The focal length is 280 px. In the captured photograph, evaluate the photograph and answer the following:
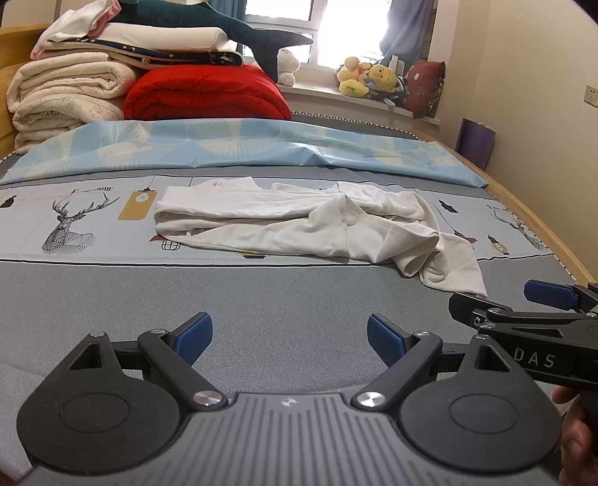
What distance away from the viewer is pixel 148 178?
597mm

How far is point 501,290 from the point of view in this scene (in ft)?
1.440

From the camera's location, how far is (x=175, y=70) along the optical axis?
2.339 ft

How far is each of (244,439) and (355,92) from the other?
1.565 m

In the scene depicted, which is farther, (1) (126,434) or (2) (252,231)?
(2) (252,231)

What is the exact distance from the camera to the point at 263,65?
36.20 inches

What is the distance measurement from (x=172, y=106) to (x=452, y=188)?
972 mm

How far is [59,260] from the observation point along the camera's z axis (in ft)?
1.134

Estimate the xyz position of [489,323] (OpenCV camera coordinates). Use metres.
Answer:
(0.093, 0.035, 0.105)

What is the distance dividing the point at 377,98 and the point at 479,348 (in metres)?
1.652

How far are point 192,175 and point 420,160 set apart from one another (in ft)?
2.735

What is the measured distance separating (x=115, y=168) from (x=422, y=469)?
802 millimetres

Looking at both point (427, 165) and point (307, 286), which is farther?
point (427, 165)

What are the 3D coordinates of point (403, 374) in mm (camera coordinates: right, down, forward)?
(32, 36, 70)

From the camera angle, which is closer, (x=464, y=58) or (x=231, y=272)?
(x=231, y=272)

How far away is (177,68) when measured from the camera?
2.366ft

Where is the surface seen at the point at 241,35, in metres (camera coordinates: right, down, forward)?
(-0.193, -0.815, 0.816)

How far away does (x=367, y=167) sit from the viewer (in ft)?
2.618

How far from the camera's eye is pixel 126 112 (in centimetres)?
71.9

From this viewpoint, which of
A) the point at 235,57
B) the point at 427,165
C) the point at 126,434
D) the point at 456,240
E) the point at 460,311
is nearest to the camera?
the point at 126,434

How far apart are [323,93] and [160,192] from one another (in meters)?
1.088

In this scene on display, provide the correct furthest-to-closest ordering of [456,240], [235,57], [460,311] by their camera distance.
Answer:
[235,57]
[456,240]
[460,311]

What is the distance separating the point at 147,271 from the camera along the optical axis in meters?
0.369
